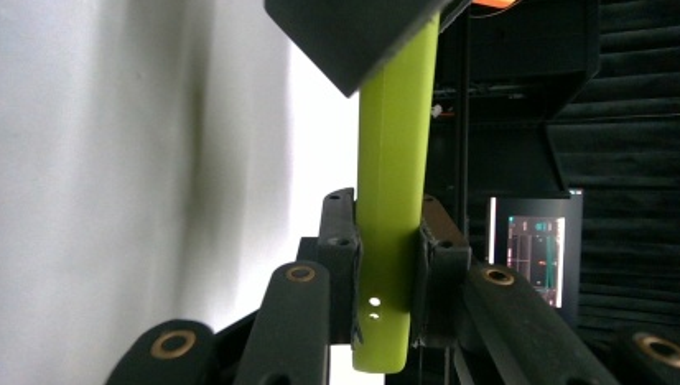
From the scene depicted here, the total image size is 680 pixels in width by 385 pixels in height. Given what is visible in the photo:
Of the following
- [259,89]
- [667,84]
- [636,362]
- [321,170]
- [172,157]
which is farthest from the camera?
[667,84]

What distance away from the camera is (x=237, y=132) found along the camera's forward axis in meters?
0.165

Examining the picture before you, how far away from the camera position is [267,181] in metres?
0.192

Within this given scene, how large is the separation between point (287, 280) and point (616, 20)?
2646mm

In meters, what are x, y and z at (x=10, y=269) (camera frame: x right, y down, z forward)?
(-0.075, 0.017, 0.081)

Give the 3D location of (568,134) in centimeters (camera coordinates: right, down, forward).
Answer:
(147.5, -37.7, 228.1)

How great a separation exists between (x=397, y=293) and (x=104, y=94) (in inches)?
3.88

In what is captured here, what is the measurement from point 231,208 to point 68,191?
72mm

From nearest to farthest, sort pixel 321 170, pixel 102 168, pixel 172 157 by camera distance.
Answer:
pixel 102 168 < pixel 172 157 < pixel 321 170

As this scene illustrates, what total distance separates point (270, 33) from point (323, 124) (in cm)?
8.9

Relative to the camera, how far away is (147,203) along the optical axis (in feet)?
0.385

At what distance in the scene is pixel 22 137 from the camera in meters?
0.083

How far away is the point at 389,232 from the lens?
83mm

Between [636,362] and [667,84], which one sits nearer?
[636,362]

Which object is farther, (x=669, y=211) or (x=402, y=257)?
(x=669, y=211)

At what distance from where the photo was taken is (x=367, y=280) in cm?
8.7

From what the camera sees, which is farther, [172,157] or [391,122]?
[172,157]

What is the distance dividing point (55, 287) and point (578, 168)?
2771mm

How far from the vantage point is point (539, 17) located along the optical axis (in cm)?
88.8

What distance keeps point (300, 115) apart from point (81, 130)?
0.145 metres

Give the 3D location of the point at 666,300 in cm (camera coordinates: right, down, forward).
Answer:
(221.0, 73.1, 240.2)

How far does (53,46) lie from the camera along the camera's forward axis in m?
0.089

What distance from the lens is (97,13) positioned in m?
0.100
